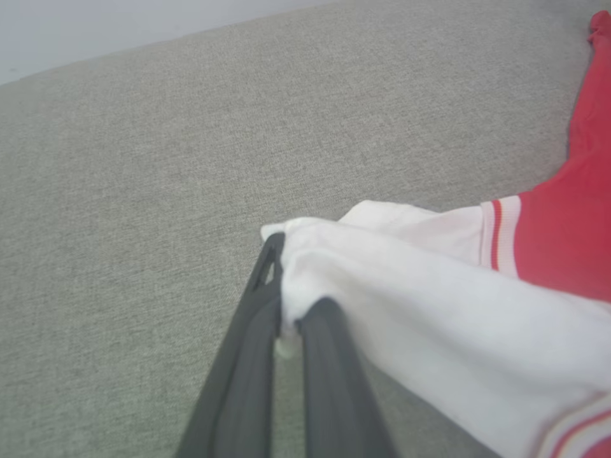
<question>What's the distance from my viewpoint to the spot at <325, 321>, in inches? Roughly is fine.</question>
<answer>3 inches.</answer>
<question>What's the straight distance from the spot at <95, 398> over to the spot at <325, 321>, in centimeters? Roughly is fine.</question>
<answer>12 centimeters.</answer>
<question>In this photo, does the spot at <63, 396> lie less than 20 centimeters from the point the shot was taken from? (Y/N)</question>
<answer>Y.</answer>
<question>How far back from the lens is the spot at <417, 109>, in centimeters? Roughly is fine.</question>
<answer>20 centimeters.</answer>
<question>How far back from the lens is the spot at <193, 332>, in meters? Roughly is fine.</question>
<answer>0.14 meters.</answer>
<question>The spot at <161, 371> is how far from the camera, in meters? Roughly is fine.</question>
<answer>0.13 meters.</answer>
